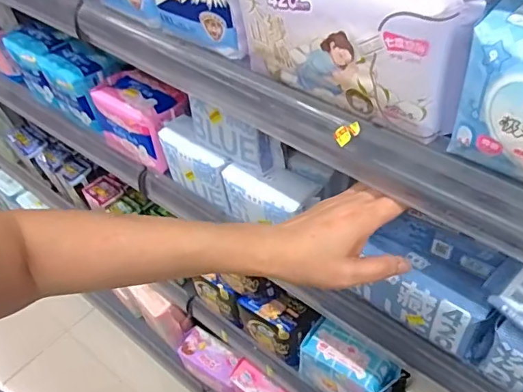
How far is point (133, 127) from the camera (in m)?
0.665
